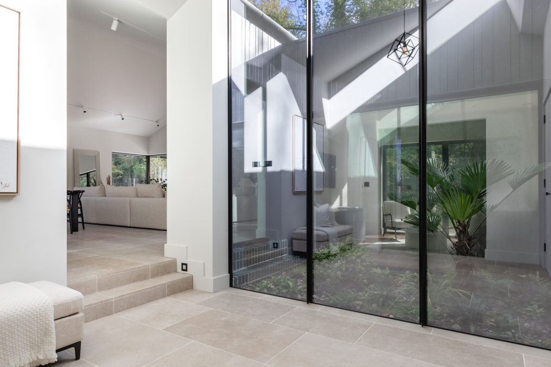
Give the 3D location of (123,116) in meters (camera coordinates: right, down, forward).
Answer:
(-4.26, -1.89, 10.09)

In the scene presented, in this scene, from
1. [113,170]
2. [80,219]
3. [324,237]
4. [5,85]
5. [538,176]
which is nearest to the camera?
[5,85]

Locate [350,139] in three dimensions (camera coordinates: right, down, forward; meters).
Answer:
(0.58, -0.35, 3.07)

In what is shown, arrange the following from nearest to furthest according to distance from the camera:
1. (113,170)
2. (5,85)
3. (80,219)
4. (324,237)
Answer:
(5,85) → (324,237) → (80,219) → (113,170)

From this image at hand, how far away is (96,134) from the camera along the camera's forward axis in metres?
10.1

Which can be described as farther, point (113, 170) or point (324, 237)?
point (113, 170)

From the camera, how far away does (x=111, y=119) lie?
999cm

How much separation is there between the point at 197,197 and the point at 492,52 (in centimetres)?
256

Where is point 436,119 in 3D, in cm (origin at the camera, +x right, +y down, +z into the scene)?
(110, -45, 278)

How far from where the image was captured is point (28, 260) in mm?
2265

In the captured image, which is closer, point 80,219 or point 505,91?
point 505,91

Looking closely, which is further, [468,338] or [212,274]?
[212,274]

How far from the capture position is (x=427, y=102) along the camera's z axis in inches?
111

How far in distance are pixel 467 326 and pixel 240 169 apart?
2.18 metres

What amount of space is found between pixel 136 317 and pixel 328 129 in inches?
83.1

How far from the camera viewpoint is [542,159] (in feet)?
8.36

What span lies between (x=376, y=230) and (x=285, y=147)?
3.54ft

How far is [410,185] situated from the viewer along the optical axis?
2.87 meters

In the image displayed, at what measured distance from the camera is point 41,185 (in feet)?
7.71

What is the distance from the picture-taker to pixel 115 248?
170 inches

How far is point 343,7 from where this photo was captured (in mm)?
3111

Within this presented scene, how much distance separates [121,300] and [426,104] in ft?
8.86

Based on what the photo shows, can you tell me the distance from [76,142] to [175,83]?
7.22m
